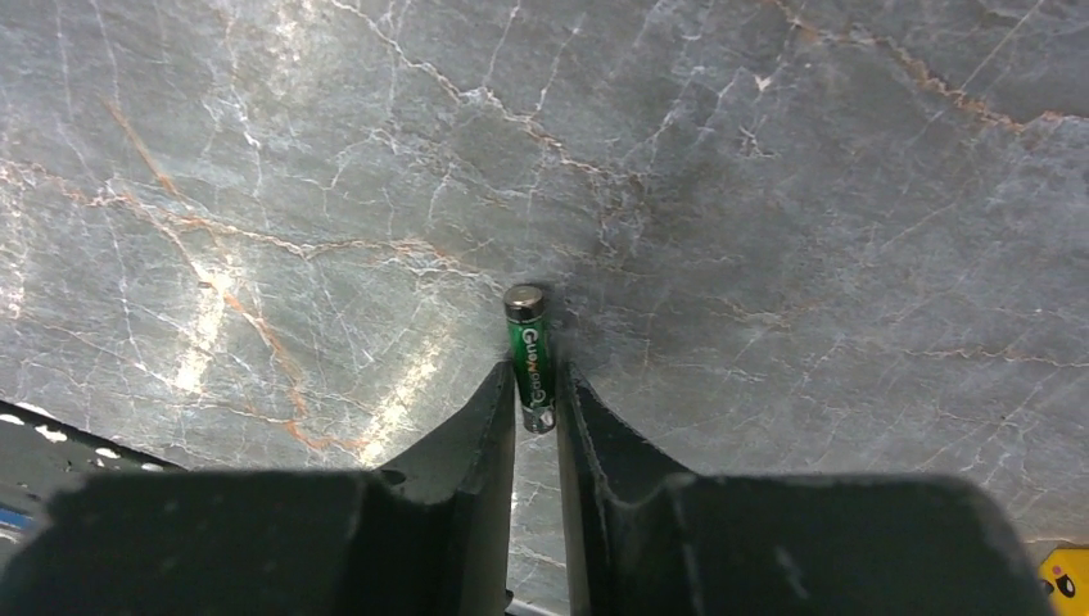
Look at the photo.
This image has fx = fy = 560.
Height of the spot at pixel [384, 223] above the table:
0.0 cm
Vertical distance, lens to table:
11.4 cm
